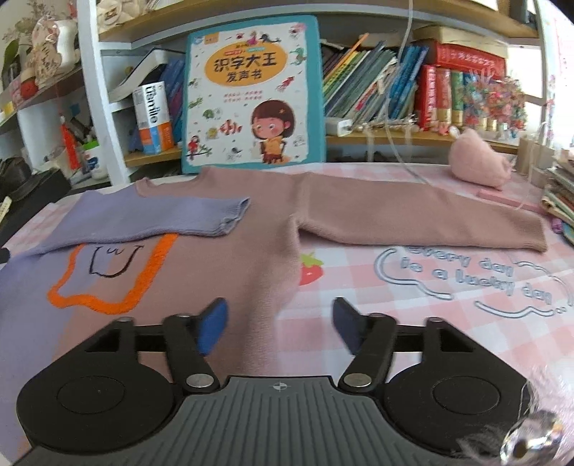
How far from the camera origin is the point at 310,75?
367 millimetres

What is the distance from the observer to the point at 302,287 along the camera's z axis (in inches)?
7.80

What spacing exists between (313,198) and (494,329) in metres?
0.227

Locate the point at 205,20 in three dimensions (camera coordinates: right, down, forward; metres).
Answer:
(-0.150, -0.451, 0.400)

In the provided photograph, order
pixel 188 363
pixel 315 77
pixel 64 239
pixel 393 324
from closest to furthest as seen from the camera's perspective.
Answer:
pixel 188 363 → pixel 393 324 → pixel 64 239 → pixel 315 77

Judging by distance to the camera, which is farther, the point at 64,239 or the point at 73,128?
the point at 73,128

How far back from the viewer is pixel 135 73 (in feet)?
1.292

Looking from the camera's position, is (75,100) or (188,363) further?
(75,100)

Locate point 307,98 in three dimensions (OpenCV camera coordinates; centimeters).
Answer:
(4.7, -22.1, 37.9)

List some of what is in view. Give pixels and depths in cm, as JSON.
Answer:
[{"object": "spread sweater", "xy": [251, 229], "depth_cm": 25.6}, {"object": "pink pouch", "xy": [477, 161], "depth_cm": 29.8}, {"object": "pink sleeve", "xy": [413, 219], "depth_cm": 24.4}, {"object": "pink-checked tabletop", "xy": [413, 272], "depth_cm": 19.4}, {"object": "checked cloth", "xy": [395, 272], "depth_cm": 19.7}, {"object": "propped picture book", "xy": [251, 93], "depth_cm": 39.1}]

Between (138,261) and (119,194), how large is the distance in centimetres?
22.0

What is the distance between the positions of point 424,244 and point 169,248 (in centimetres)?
23.5

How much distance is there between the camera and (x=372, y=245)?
230 mm

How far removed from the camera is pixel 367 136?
1.367ft

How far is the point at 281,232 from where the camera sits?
0.241 meters

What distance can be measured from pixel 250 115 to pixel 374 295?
0.345 metres

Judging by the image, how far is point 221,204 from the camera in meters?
0.301

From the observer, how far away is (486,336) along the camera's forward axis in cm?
13.1
